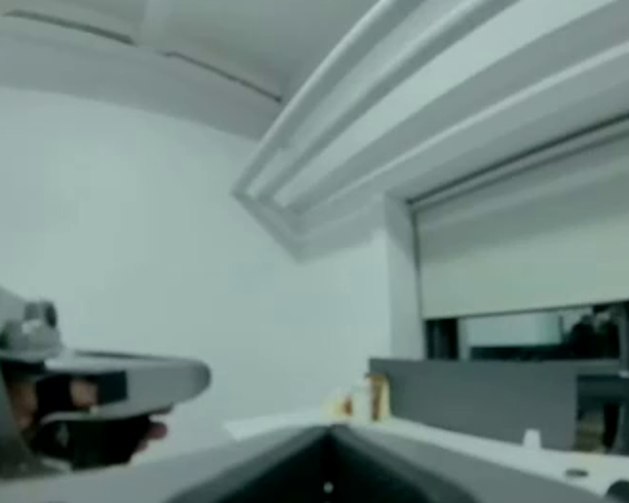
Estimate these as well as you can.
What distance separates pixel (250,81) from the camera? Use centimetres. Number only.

226.2

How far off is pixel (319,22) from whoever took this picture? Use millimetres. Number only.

1918

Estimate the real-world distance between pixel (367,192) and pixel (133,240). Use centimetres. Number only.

128.3

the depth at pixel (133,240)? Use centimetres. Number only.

143.4

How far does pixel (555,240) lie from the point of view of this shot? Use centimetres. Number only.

87.2

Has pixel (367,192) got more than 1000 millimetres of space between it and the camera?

Yes.

